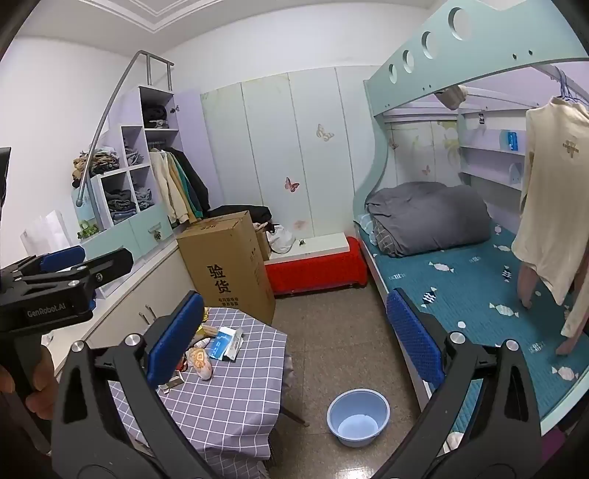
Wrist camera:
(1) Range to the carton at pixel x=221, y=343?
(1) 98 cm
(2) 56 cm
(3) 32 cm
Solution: (2)
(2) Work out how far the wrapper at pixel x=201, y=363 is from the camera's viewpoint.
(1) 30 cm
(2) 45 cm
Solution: (2)
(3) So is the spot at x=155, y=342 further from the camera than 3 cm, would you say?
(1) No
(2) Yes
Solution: (2)
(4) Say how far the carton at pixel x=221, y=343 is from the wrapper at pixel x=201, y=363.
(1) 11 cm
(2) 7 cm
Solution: (1)
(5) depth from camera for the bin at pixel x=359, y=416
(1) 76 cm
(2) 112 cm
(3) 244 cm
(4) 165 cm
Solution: (1)
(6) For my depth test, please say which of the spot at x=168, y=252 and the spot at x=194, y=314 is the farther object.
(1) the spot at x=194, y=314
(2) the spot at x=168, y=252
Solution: (2)
